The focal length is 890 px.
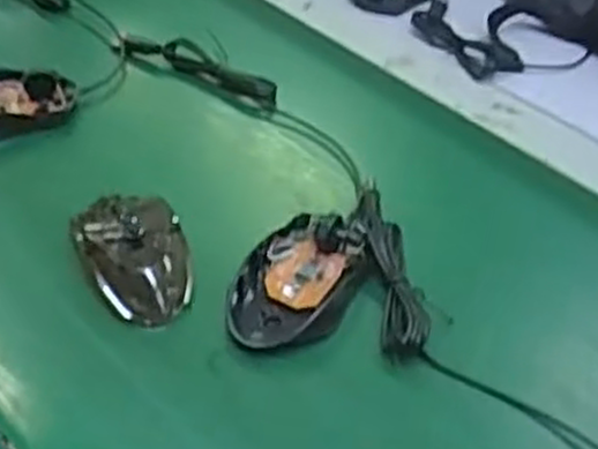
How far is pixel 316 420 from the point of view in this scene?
465 mm

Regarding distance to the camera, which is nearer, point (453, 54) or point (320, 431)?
point (320, 431)

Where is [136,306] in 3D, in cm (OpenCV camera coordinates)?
(-9.3, 4.7, 51.0)

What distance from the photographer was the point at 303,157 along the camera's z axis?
64.1 cm

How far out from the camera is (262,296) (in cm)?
52.1

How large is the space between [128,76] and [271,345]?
290 millimetres

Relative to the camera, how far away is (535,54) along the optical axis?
2.432 feet

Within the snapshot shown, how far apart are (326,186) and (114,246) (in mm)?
166

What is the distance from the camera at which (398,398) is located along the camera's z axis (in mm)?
475

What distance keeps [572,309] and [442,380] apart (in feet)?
0.75

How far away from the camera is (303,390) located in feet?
1.56

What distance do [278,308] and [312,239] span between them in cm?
5.5

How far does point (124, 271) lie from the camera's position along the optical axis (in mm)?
509

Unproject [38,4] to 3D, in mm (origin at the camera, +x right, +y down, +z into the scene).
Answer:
(-224, -189, 782)

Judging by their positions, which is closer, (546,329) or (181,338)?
(181,338)

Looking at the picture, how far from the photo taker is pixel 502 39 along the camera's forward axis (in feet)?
2.49

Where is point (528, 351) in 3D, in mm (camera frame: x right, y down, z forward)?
(182, 101, 707)

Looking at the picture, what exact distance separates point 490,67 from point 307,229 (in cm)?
24.5

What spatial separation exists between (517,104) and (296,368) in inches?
12.31

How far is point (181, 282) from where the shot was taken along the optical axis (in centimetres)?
52.0

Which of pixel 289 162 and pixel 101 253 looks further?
pixel 289 162

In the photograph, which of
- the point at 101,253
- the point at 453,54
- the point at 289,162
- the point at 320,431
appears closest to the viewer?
the point at 320,431

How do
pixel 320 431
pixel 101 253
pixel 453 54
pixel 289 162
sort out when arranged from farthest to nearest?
pixel 453 54
pixel 289 162
pixel 101 253
pixel 320 431
